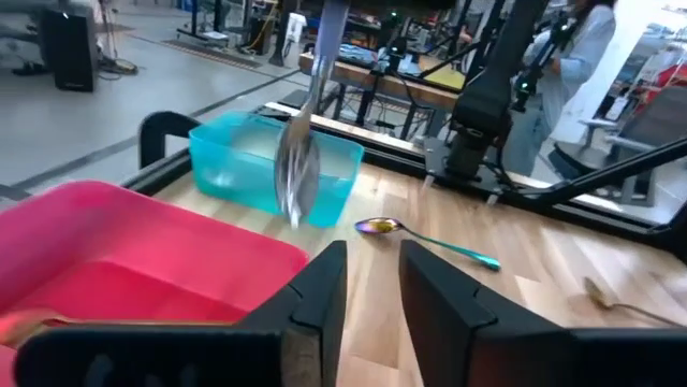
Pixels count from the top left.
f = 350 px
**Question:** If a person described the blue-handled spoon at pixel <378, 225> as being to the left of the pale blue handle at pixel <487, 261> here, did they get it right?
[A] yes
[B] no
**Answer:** [A] yes

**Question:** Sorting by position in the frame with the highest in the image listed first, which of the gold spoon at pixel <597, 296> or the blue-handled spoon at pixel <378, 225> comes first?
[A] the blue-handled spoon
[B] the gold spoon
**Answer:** [A] the blue-handled spoon

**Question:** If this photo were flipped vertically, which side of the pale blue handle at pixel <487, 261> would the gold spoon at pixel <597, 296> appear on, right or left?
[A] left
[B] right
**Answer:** [B] right

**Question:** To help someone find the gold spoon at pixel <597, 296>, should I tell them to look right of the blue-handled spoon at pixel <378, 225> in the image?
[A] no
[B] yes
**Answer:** [B] yes

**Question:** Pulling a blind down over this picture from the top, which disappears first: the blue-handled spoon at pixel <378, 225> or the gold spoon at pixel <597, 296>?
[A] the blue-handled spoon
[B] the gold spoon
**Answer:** [A] the blue-handled spoon

